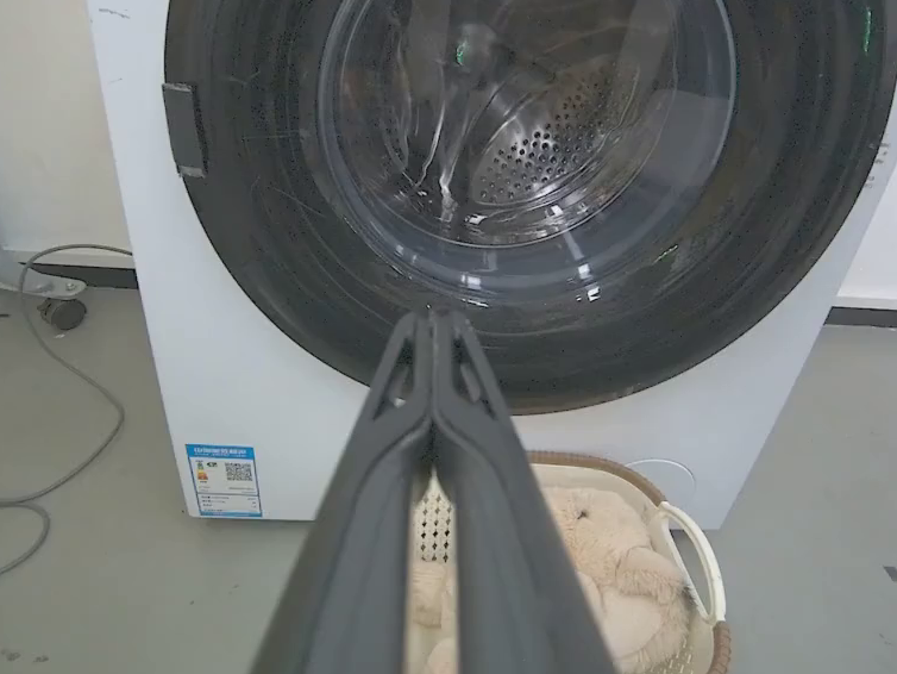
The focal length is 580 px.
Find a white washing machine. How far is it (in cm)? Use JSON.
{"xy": [527, 103], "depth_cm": 47.3}
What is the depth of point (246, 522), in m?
0.678
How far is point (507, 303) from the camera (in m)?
0.520
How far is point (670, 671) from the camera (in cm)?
46.3
